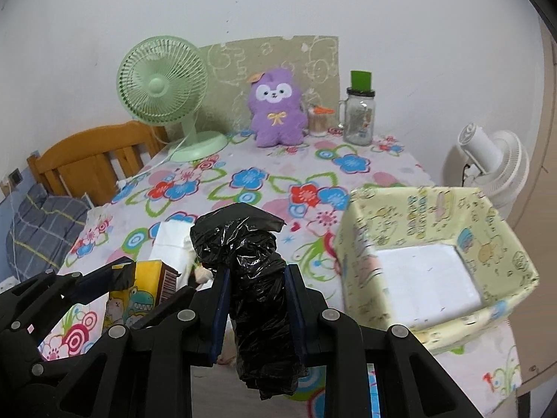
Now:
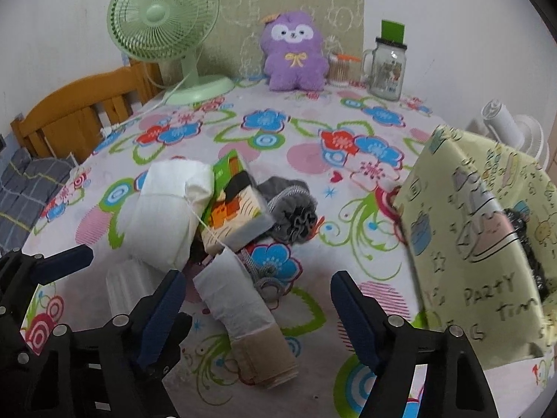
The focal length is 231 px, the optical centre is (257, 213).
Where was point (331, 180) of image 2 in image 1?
[291, 229]
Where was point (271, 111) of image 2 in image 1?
[254, 170]
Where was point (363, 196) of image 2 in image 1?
[314, 240]
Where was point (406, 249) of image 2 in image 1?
[341, 279]
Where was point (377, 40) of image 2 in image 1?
[348, 91]
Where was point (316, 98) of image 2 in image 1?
[294, 152]
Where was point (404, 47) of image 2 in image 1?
[372, 95]
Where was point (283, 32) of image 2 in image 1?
[265, 93]
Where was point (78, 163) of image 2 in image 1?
[94, 205]
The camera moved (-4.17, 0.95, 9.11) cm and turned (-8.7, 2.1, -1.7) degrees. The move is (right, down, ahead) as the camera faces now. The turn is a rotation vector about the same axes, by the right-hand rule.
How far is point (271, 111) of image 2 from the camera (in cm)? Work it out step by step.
Match in image 1: (254, 170)
Lens distortion: too large to triangulate
Depth: about 35.7 cm
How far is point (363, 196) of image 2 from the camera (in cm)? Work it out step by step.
Match in image 1: (314, 240)
Lens distortion: too large to triangulate
Depth: about 21.2 cm
